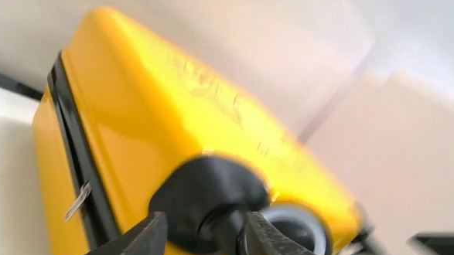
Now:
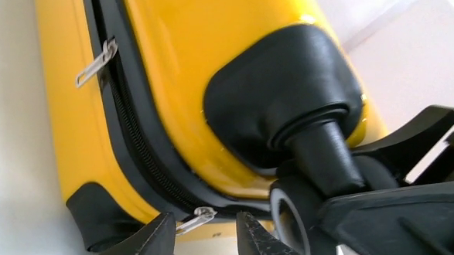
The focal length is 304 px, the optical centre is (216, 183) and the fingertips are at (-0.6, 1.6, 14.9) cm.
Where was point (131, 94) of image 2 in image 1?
[101, 219]
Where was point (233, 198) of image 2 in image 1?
out of view
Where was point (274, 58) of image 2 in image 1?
[186, 179]
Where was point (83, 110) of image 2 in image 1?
[71, 236]
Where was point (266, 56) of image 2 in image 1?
[181, 179]
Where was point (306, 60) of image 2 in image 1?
[208, 177]
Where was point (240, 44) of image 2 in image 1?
[165, 173]
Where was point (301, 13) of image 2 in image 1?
[203, 146]
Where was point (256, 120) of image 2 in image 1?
[183, 221]
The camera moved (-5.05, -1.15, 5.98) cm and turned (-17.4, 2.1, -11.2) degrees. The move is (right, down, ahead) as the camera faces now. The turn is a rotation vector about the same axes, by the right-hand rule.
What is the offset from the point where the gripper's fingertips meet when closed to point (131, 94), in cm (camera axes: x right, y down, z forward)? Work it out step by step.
In image 1: (101, 219)
Lens distortion: small
Corrected for the turn = (101, 219) rotated by (17.4, -2.1, 11.2) degrees = (90, 101)
Parallax in x = 90 - 131 = -41 px
Pixels from centre = 90 - 216 = -126 px
Depth = (focal length * move right - pixels from centre * move ahead) / parallax = (304 * (-5.05) - (-126) * 5.98) / (-41) = (-1535.2 - (-753.48)) / (-41) = -781.72 / (-41) = 19.1 cm
Right of the camera = (x - centre x) * depth / focal length = (131 - 216) * 19.1 / 304 = -5.3 cm
Down from the camera = (y - centre y) * depth / focal length = (94 - 183) * 19.1 / 304 = -5.6 cm
From the fingertips = (right, down, depth) - fingertips = (-5.3, -5.6, 19.1) - (-0.6, 1.6, 14.9) = (-4.7, -7.2, 4.2) cm
If I closed now, would that point be between the fingertips? no
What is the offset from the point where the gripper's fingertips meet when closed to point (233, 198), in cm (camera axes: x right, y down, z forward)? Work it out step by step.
In image 1: out of view, so can't triangulate
Estimated depth ~ 22.1 cm
Right of the camera = (x - centre x) * depth / focal length = (233 - 216) * 22.1 / 304 = 1.2 cm
Down from the camera = (y - centre y) * depth / focal length = (198 - 183) * 22.1 / 304 = 1.1 cm
From the fingertips = (right, down, depth) - fingertips = (1.2, 1.1, 22.1) - (-0.6, 1.6, 14.9) = (1.8, -0.5, 7.2) cm
If I closed now, would that point be between the fingertips? no
